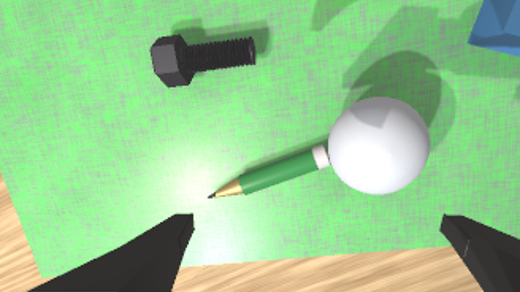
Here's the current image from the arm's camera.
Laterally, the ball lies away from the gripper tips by 44 millimeters right.
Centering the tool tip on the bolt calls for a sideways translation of 73 millimeters left.
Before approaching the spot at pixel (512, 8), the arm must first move 118 millimeters right and 88 millimeters up.
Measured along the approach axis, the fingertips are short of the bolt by 122 millimeters.
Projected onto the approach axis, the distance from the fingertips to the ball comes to 61 millimeters.
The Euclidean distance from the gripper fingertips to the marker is 115 millimeters.
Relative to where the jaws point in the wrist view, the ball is 15 millimeters up.
